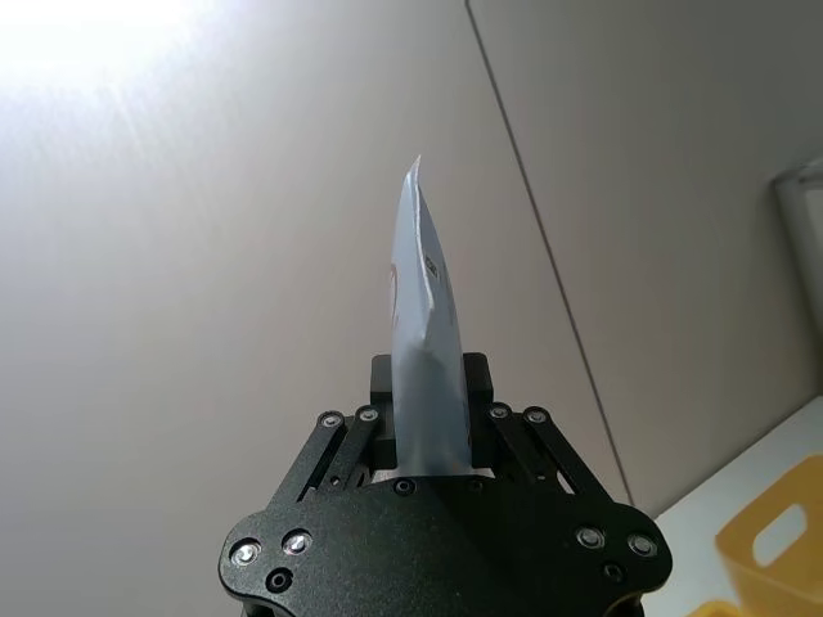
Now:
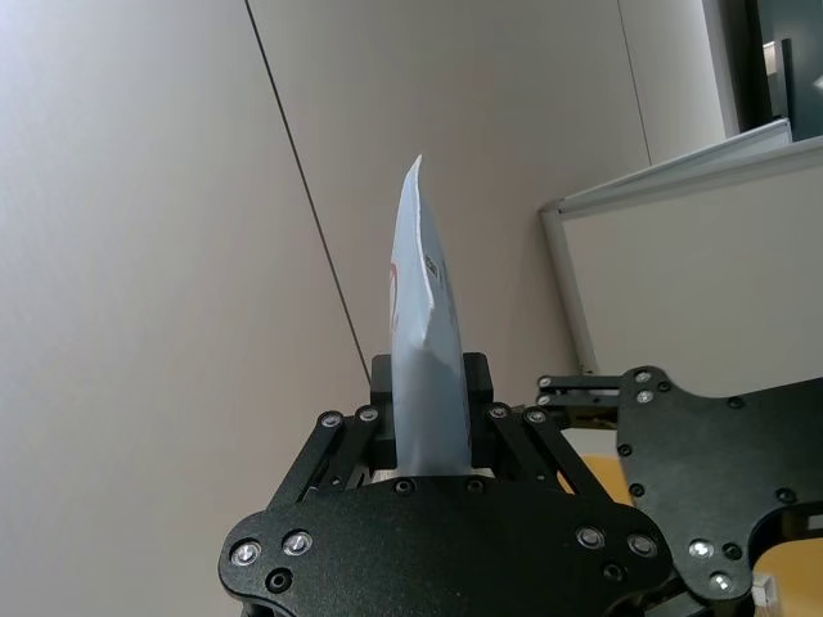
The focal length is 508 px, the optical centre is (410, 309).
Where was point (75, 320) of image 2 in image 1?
[351, 309]
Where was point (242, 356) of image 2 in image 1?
[475, 339]
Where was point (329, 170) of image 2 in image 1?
[547, 164]
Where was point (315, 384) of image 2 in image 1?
[537, 367]
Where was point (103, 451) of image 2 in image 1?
hidden
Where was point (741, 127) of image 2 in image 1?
out of view
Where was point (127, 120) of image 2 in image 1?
[384, 142]
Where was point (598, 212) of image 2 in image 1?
out of view
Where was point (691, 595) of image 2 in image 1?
out of view
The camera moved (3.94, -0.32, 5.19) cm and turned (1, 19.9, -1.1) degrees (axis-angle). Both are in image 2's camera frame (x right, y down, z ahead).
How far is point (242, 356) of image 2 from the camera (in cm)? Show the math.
In image 1: (475, 339)
Lens distortion: small
With the camera's turn undone = (475, 339) rotated by (-1, -19.9, 1.1) degrees = (296, 348)
Shift in x = 296 - 242 = 54 px
Pixels from centre = 296 - 410 = -114 px
Depth = (focal length * move right - pixels from centre * move ahead) / shift = (508 * 3.94 - (-114) * 5.19) / 54 = (2001.52 - (-591.66)) / 54 = 2593.18 / 54 = 48.0 cm
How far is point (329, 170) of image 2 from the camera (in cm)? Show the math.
In image 1: (547, 164)
Lens distortion: small
With the camera's turn undone = (547, 164) rotated by (-1, -19.9, 1.1) degrees = (370, 179)
Shift in x = 370 - 329 = 41 px
Pixels from centre = 370 - 410 = -40 px
Depth = (focal length * move right - pixels from centre * move ahead) / shift = (508 * 3.94 - (-40) * 5.19) / 41 = (2001.52 - (-207.6)) / 41 = 2209.12 / 41 = 53.9 cm
